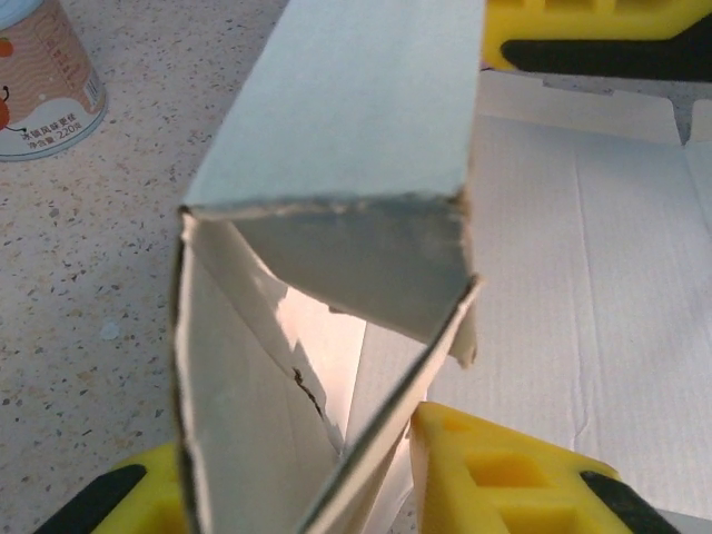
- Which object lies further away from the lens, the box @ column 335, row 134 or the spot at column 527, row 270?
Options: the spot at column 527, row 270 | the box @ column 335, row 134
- the spot at column 527, row 270
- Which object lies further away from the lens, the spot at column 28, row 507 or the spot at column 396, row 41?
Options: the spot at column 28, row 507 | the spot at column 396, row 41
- the spot at column 28, row 507
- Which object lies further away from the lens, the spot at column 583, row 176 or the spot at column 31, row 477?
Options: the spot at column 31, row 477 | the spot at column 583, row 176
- the spot at column 583, row 176
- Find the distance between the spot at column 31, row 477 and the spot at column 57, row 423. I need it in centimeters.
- 1.7 cm
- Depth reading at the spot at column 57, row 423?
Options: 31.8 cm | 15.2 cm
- 15.2 cm
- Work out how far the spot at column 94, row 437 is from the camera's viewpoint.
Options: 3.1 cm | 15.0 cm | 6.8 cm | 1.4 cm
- 15.0 cm
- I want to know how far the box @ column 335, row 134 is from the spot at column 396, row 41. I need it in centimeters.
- 1.5 cm
